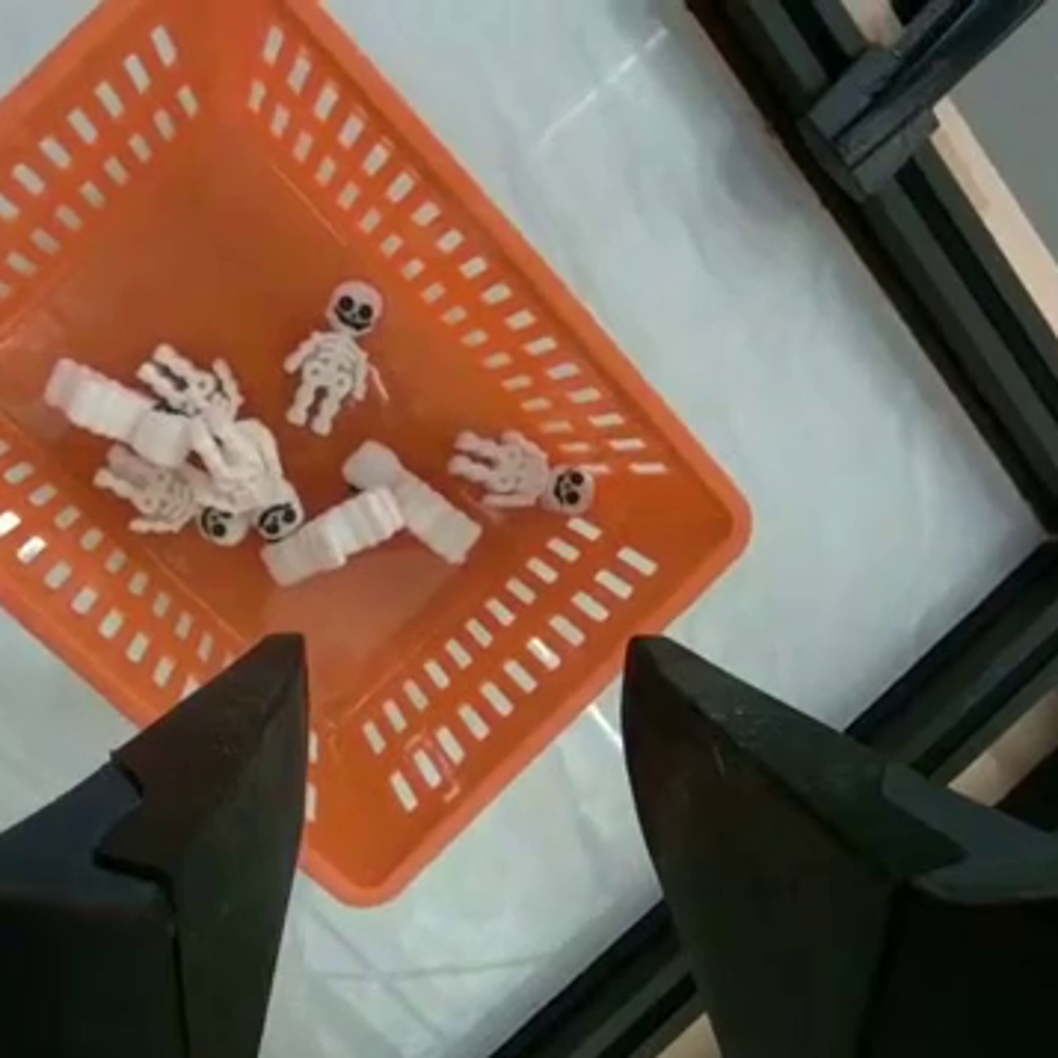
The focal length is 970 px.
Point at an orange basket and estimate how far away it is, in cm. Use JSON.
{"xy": [203, 173], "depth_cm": 21.6}
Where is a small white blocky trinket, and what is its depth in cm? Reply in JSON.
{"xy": [333, 368], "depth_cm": 21.7}
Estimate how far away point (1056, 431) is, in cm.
24.7
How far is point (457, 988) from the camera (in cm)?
26.2
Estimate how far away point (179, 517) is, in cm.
21.7
